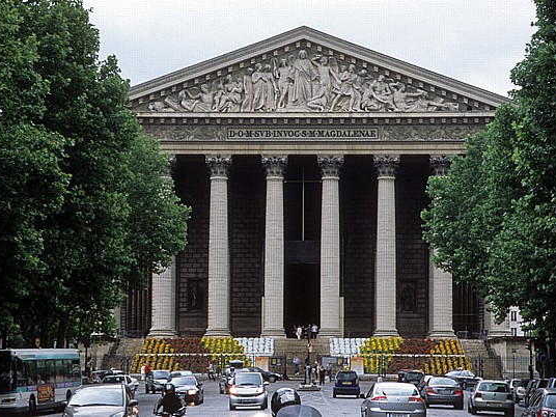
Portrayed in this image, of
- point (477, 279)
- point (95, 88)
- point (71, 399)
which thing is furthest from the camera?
point (477, 279)

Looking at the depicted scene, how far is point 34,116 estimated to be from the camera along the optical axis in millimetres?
40718

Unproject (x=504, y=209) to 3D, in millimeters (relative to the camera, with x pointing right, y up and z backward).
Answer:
(9635, -22, -49839)

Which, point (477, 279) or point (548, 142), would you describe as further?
point (477, 279)

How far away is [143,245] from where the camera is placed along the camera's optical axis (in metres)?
58.9

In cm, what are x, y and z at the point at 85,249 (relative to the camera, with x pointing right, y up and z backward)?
(-718, -153, -4410)

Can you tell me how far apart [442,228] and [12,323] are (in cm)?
2690

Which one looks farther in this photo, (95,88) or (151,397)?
(151,397)

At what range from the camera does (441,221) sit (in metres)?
62.8

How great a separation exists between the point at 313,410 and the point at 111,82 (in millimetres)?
30252

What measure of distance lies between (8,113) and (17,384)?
48.9 feet

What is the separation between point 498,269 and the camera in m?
46.8

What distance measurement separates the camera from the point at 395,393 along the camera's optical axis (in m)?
37.3

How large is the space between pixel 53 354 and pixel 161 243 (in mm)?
11020

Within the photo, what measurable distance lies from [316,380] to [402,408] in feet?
136

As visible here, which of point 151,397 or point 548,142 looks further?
point 151,397

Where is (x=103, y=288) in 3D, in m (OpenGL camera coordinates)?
(-7.00, -3.22, -47.32)

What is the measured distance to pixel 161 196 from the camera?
64399 millimetres

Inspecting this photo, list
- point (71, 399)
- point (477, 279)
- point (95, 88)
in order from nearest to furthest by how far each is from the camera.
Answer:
point (71, 399)
point (95, 88)
point (477, 279)

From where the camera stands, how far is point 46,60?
4313cm

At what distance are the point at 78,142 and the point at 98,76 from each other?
4521 millimetres

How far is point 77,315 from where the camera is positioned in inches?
2107

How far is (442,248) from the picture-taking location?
63.3 m
